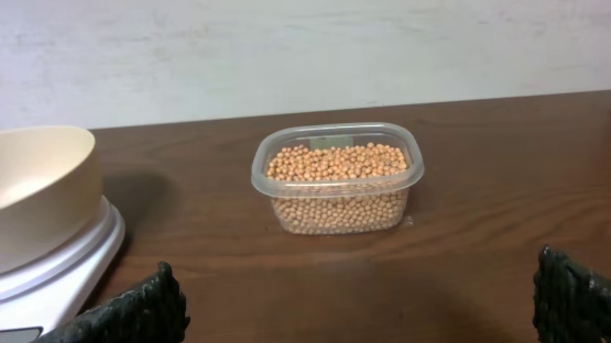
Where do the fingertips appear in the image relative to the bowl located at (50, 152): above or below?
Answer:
below
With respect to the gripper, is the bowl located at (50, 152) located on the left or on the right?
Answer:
left
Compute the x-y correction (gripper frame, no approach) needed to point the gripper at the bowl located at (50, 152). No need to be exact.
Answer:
left 0.30 m, down 0.06 m
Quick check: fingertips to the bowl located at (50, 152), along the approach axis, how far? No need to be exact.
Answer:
~0.25 m
